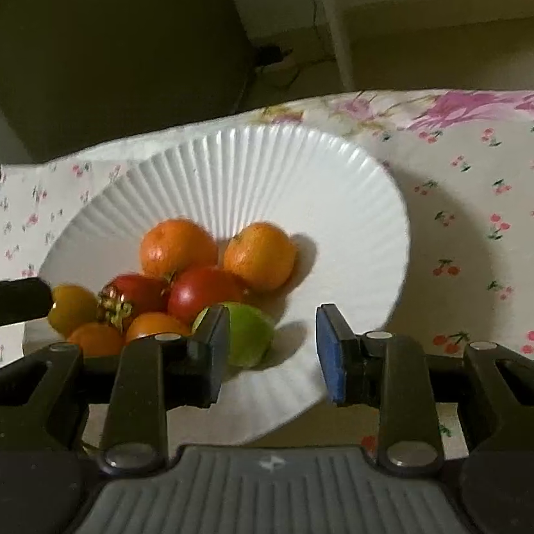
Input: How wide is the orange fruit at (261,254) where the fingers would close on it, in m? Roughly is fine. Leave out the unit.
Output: 0.03
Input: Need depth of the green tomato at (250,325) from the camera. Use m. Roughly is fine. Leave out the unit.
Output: 0.19
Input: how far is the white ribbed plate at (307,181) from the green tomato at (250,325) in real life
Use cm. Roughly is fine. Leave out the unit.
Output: 10
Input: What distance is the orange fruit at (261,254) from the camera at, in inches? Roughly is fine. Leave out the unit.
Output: 9
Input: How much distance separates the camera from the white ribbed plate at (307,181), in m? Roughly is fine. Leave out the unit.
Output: 0.27
